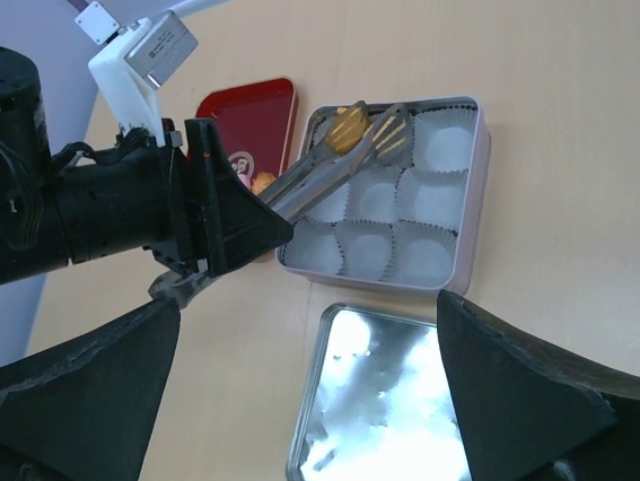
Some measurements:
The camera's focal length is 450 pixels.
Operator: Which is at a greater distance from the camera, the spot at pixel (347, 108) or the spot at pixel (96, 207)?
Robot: spot at pixel (347, 108)
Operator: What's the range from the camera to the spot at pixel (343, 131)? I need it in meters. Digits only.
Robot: 0.481
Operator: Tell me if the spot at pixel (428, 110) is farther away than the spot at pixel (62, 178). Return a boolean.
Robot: true
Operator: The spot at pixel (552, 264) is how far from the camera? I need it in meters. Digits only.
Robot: 0.380
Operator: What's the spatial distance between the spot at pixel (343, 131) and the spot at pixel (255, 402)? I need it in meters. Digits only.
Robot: 0.307
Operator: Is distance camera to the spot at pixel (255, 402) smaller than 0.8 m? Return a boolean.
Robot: true
